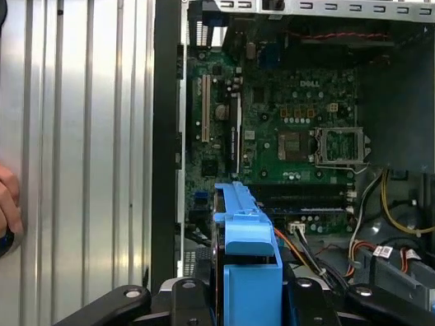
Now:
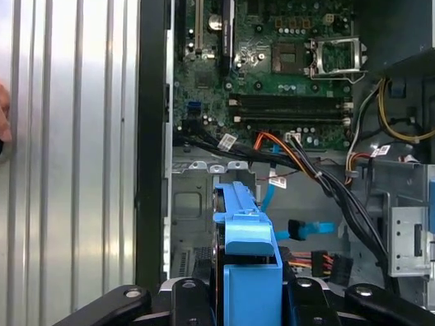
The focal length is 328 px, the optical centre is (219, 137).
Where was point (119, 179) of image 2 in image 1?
[127, 264]
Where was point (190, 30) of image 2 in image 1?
[197, 121]
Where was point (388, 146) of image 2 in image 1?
[390, 249]
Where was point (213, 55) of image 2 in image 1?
[220, 145]
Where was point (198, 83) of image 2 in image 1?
[204, 172]
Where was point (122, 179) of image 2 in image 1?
[130, 263]
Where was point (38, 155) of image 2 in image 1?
[48, 240]
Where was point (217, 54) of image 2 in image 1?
[223, 144]
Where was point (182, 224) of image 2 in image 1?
hidden
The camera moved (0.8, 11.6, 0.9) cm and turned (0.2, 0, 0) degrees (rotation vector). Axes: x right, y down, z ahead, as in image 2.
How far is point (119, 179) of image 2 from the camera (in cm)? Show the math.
Match in image 1: (127, 264)
Lens distortion: small
Without the rotation = (127, 264) rotated by (-0.2, 0, 0) degrees = (127, 265)
Disparity in y = 265 - 179 = 86 px
Pixels from centre = 265 - 137 = 128 px
Depth = (focal length × move down - pixels from centre × move ahead) / disparity = (328 × 11.6 - 128 × 0.9) / 86 = (3804.8 - 115.2) / 86 = 3689.6 / 86 = 42.9 cm
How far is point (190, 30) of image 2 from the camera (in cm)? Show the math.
Match in image 1: (197, 121)
Lens distortion: small
Without the rotation = (197, 121) rotated by (-0.2, 0, 0) degrees = (197, 122)
Disparity in y = 122 - 30 = 92 px
Pixels from centre = 122 - 137 = -15 px
Depth = (focal length × move down - pixels from centre × move ahead) / disparity = (328 × 11.6 - (-15) × 0.9) / 92 = (3804.8 - (-13.5)) / 92 = 3818.3 / 92 = 41.5 cm
